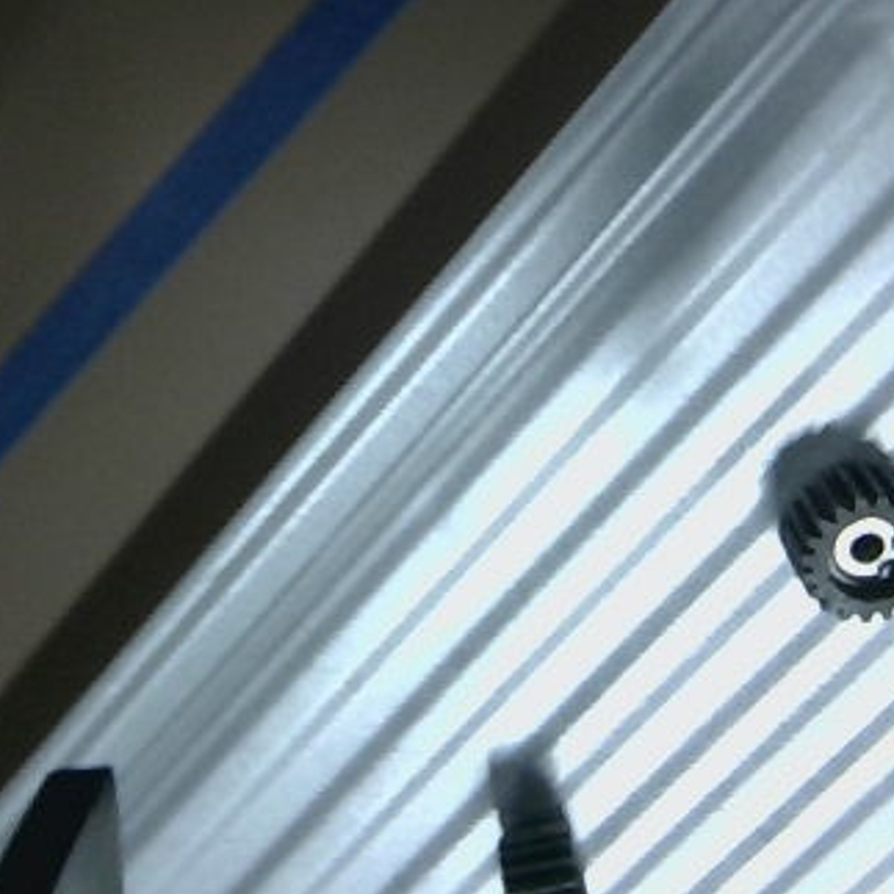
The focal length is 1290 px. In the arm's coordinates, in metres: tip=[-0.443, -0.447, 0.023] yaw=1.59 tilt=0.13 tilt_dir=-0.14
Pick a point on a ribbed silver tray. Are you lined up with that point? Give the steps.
Ribbed silver tray: at (430, 579)
Where the gripper would land: (486, 615)
Offset right in the picture ≈ -0.009 m
Offset up in the picture ≈ 0.006 m
Picture right, in the arm's axes = (cos(yaw), sin(yaw)) = (cos(1.59), sin(1.59)) = (-0.019, 1.000)
Picture up, in the arm's axes = (-sin(yaw), cos(yaw)) = (-1.000, -0.019)
Move = offset right · picture right + offset up · picture up = -0.009 · (-0.019, 1.000) + 0.006 · (-1.000, -0.019) = (-0.006, -0.009) m
Target = tip + move = (-0.443, -0.447) + (-0.006, -0.009) = (-0.449, -0.456) m
Length of the move = √((-0.006)² + (-0.009)²) = 0.011 m
Lined up (within 0.02 m)? 0.011 < 0.02, so yes
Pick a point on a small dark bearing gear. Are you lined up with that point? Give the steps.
Small dark bearing gear: at (859, 549)
Where the gripper would land: (486, 615)
Offset right in the picture ≈ 0.056 m
Offset up in the picture ≈ 0.013 m
Picture right, in the arm's axes = (cos(yaw), sin(yaw)) = (cos(1.59), sin(1.59)) = (-0.019, 1.000)
Picture up, in the arm's axes = (-sin(yaw), cos(yaw)) = (-1.000, -0.019)
Move = offset right · picture right + offset up · picture up = 0.056 · (-0.019, 1.000) + 0.013 · (-1.000, -0.019) = (-0.014, 0.056) m
Target = tip + move = (-0.443, -0.447) + (-0.014, 0.056) = (-0.457, -0.391) m
Length of the move = √((-0.014)² + 0.056²) = 0.058 m
Lined up (within 0.02 m)? 0.058 ≥ 0.02, so no
